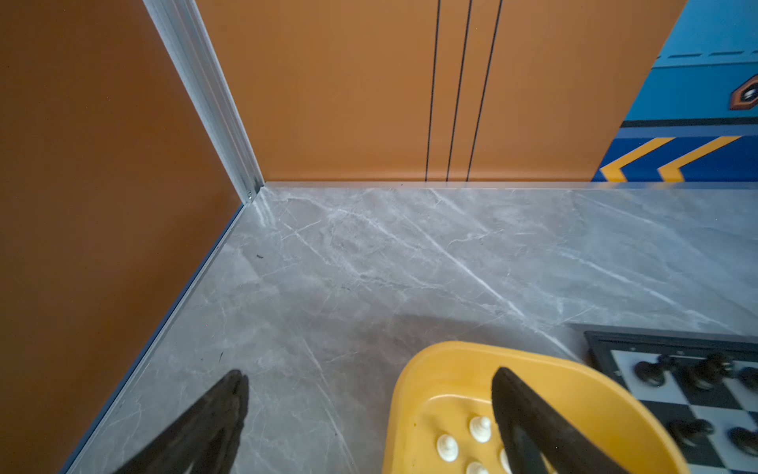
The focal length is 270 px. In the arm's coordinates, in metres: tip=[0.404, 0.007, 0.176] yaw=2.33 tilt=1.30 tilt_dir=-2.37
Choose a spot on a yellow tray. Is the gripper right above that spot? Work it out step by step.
Yellow tray: pixel (443, 387)
Going straight down, the gripper lands at: (378, 451)
Gap right in the image ≈ 0.056 m
Gap up in the image ≈ 0.049 m
Image right, in the arm's axes = (cos(yaw), sin(yaw)) = (cos(2.33), sin(2.33)) = (-0.688, 0.725)
Image up, in the arm's axes = (-sin(yaw), cos(yaw)) = (-0.725, -0.688)
Move = gap right × image right + gap up × image up = 0.056 × (-0.688, 0.725) + 0.049 × (-0.725, -0.688) = (-0.074, 0.007) m
Target = tip + move = (0.404, 0.007) + (-0.074, 0.007) = (0.330, 0.014) m
Length of the move = √((-0.074)² + 0.007²) = 0.074 m
Lined up (within 0.02 m)? 0.074 ≥ 0.02, so no
